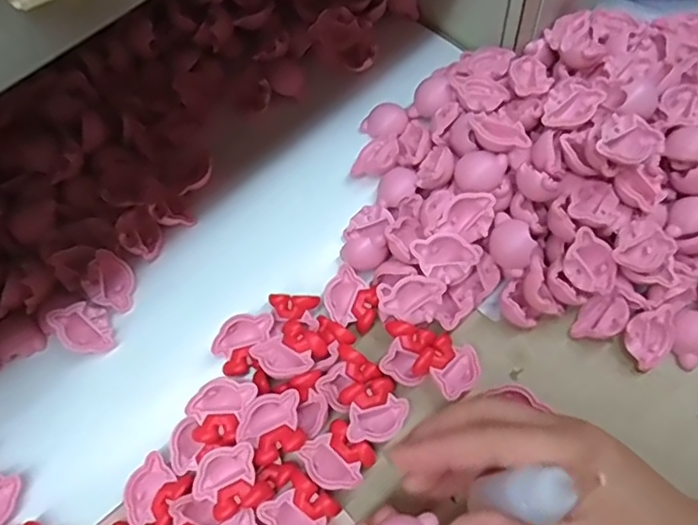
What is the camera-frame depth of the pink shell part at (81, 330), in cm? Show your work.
Opposite edges: (48, 325), (111, 325)
True size parallel to the image plane ≈ 3.7 cm
Apparent size = 111 - 48 = 63 px
Focal length ≈ 580 px
Distance = focal length × true size / apparent size = 580 × 3.7 / 63 = 34.1 cm
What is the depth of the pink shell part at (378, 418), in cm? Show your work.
Opposite edges: (348, 414), (408, 414)
True size parallel to the image plane ≈ 3.3 cm
Apparent size = 408 - 348 = 60 px
Distance = focal length × true size / apparent size = 580 × 3.3 / 60 = 31.9 cm
